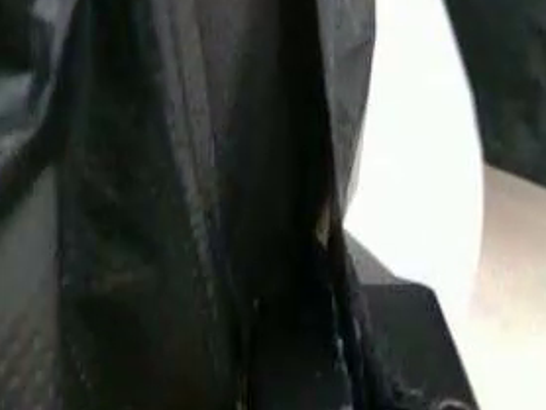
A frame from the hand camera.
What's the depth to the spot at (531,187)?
The depth is 362 mm.
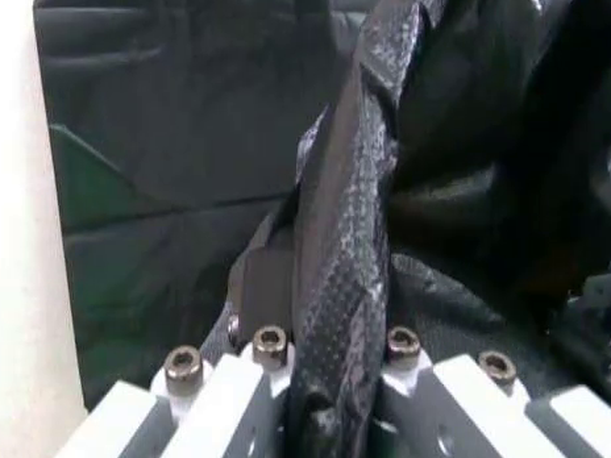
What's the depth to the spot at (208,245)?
The depth is 359 mm.
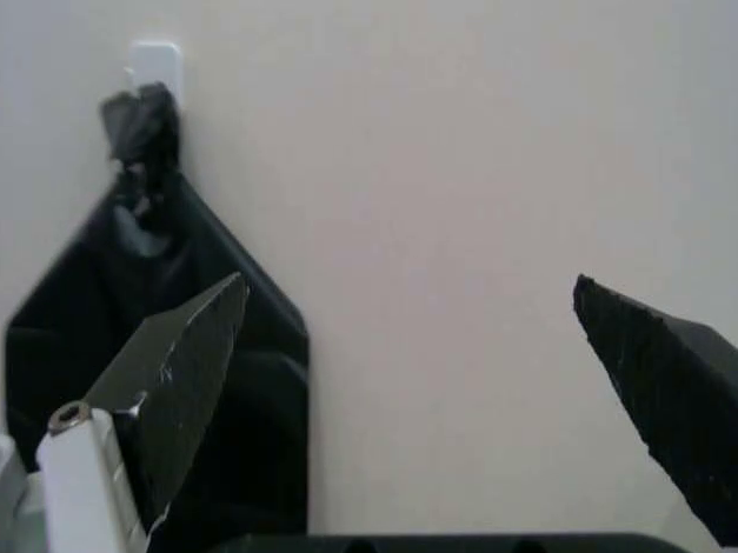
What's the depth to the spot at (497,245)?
The depth is 342 mm.
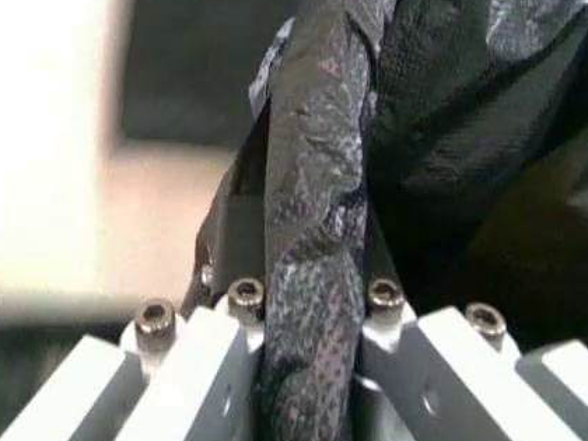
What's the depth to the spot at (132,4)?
The depth is 285 mm.
